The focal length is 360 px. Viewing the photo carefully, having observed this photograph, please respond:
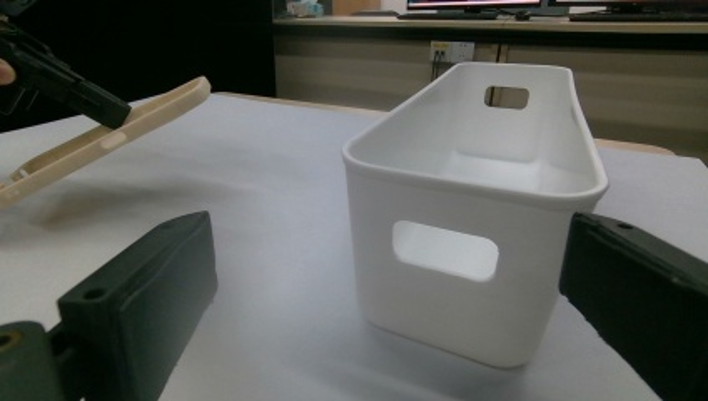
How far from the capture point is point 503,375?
165mm

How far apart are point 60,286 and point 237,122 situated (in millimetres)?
331

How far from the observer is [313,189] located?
33.1cm

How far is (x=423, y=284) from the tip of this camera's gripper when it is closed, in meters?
0.06

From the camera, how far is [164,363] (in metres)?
0.07

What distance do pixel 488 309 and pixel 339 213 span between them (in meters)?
0.16

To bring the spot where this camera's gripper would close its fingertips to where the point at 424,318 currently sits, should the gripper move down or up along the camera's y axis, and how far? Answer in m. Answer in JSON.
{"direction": "down", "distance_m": 0.048}

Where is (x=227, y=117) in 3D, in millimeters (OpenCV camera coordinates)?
(-184, -120, 532)

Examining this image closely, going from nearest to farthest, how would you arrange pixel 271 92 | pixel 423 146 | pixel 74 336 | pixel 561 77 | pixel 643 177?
pixel 74 336 < pixel 423 146 < pixel 561 77 < pixel 643 177 < pixel 271 92

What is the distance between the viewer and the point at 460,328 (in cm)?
15.9

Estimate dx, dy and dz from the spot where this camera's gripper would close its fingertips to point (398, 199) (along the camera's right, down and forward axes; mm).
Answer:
(8, -7, 25)

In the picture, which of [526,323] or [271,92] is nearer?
[526,323]

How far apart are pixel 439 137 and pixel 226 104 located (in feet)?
1.34

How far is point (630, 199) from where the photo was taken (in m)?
0.31

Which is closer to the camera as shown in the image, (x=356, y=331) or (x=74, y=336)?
(x=74, y=336)

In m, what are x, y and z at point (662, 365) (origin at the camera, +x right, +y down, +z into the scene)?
(0.056, 0.030, 0.066)

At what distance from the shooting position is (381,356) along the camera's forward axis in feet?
0.57

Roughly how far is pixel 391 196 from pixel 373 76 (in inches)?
63.64

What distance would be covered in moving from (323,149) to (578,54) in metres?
1.30

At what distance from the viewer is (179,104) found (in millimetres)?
262

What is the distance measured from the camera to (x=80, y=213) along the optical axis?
0.980 feet

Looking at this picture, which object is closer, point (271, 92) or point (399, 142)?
point (399, 142)

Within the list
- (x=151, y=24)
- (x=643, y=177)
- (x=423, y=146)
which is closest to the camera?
(x=423, y=146)

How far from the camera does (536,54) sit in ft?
4.43

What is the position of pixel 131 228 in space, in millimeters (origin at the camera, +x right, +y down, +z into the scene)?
(-170, 22, 276)

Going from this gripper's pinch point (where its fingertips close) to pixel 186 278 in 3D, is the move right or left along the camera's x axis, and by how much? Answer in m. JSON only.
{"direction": "left", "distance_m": 0.044}

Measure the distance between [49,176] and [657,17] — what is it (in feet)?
5.73
